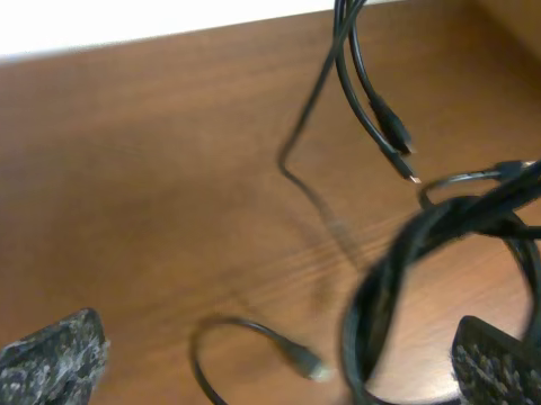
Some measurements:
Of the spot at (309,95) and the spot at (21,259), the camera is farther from the spot at (309,95).
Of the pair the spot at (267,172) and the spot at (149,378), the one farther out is the spot at (267,172).
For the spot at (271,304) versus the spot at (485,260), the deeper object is the spot at (485,260).
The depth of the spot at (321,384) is 345 mm.
